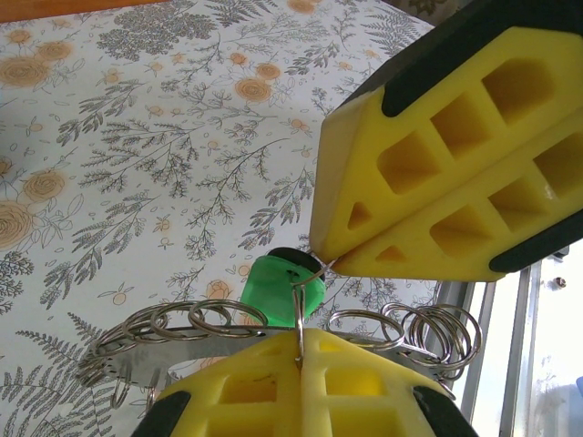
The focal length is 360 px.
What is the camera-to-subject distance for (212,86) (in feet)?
1.24

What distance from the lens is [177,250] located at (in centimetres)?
26.7

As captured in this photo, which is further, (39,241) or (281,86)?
(281,86)

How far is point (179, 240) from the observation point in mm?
272

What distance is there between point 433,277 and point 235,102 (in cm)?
33.4

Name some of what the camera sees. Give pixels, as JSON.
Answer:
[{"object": "small split ring", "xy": [299, 314]}, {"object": "green-headed key", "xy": [280, 289]}]

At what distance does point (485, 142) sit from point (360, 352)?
0.05m

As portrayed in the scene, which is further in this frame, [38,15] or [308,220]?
[38,15]

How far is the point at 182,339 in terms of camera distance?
11.6cm

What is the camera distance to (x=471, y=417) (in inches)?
9.68

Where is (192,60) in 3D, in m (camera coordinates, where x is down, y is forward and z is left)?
(-0.177, 0.394, 0.114)

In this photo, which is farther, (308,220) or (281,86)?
(281,86)

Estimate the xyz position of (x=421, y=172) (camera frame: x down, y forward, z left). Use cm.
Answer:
(-1.0, 7.4, -2.6)

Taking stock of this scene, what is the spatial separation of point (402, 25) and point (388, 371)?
1.962 ft

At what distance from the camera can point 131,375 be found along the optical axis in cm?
13.5

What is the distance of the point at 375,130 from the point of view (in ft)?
0.22

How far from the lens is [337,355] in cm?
7.6

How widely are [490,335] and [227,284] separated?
0.21m
